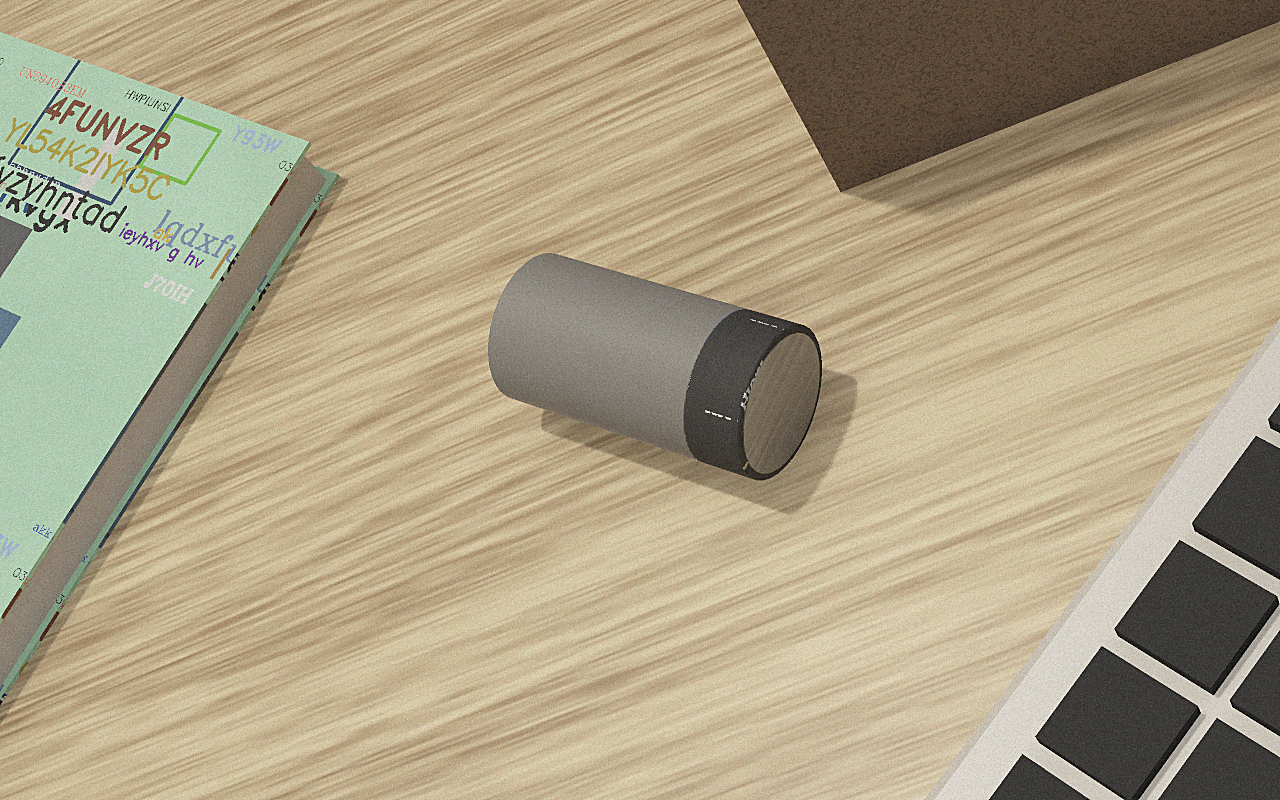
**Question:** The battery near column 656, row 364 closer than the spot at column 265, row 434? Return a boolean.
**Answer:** true

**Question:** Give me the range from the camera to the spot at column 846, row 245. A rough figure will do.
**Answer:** 14 inches

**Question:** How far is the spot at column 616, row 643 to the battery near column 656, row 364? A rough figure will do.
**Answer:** 2 inches

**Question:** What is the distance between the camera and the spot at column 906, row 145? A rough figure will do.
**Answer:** 14 inches

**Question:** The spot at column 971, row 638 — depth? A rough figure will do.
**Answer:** 13 inches

